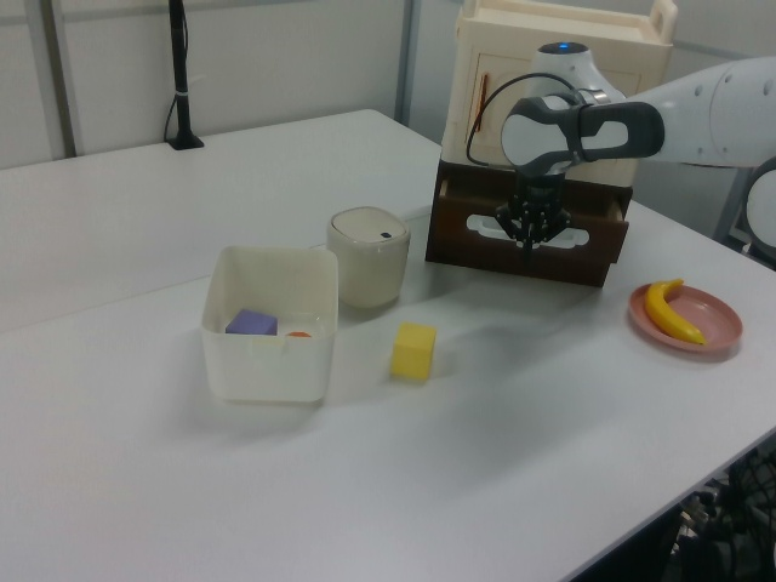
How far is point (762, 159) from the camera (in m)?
0.726
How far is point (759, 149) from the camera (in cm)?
71.5
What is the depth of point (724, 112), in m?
0.729
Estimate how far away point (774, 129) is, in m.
0.689
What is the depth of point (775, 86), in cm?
68.5
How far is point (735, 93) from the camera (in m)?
0.720
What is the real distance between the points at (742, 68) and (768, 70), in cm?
3.3
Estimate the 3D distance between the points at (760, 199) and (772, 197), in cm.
1.4
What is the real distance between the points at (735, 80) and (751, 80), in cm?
1.9
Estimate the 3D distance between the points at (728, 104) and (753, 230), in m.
0.143
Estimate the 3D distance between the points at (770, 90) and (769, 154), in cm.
6.2
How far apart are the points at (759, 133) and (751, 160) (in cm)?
4.1
